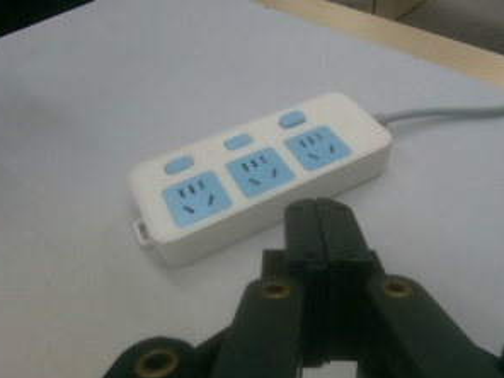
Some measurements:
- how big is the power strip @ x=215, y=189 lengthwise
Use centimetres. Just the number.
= 17.6
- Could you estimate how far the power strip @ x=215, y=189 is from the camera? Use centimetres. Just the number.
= 21.9
